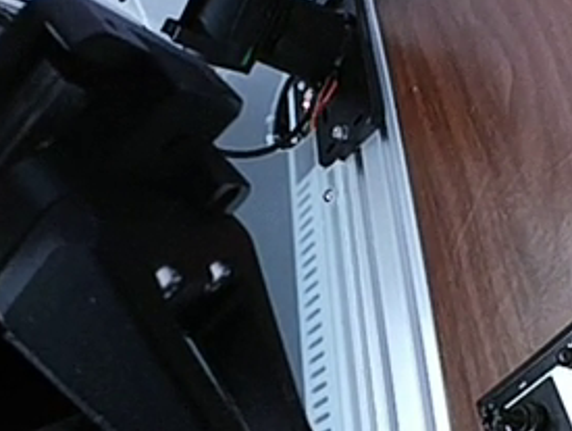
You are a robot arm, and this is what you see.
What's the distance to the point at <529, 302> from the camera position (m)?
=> About 0.330 m.
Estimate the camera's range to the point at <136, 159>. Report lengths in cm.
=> About 12.8 cm.
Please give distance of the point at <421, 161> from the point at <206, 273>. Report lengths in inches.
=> About 12.7 in.
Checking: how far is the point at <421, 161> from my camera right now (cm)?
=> About 43.9 cm.
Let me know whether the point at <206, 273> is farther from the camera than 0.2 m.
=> No.
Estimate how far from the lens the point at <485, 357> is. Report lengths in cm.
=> About 34.6 cm.
